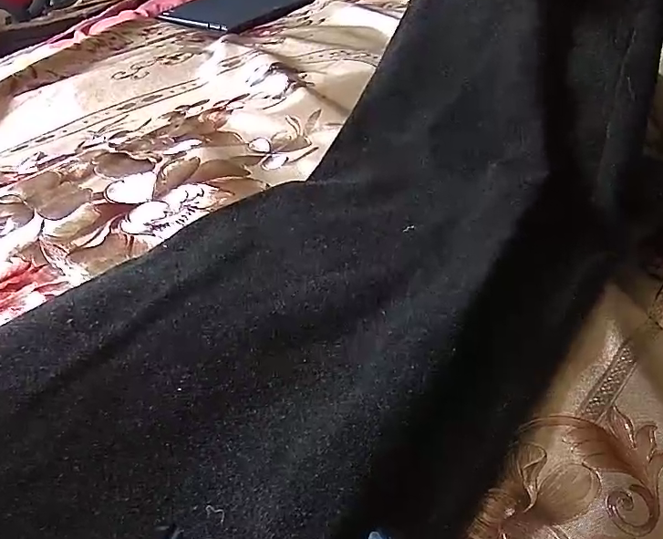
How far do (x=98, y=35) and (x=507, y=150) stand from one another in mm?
727

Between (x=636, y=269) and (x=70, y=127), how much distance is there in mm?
454

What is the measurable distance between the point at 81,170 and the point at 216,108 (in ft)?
0.356

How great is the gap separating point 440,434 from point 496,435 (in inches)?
0.85

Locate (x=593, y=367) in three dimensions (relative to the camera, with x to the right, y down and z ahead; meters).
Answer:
(0.088, 0.030, 0.213)

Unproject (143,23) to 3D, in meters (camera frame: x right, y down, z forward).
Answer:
(-0.271, -0.379, 0.946)

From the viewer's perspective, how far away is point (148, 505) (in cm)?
15.7

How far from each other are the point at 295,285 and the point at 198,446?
65 millimetres

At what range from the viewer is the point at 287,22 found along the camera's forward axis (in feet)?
2.751

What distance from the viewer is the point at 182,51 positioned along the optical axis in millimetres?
714

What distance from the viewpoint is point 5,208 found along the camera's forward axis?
0.399 meters

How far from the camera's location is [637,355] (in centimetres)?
21.9

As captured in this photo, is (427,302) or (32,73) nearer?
(427,302)

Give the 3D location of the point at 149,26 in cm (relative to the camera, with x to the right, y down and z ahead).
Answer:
(-25.4, -36.1, 91.9)

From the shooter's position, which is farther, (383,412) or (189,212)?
(189,212)

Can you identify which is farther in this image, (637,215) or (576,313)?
(637,215)

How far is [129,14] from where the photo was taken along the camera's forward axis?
102.4 cm

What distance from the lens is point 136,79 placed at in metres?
0.626

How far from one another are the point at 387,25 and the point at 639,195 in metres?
0.423

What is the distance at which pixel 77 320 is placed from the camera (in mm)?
207

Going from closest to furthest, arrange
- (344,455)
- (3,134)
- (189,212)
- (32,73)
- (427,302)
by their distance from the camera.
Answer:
(344,455) < (427,302) < (189,212) < (3,134) < (32,73)

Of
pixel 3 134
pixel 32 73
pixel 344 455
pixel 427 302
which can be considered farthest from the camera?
pixel 32 73

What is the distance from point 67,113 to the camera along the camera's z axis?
1.876ft
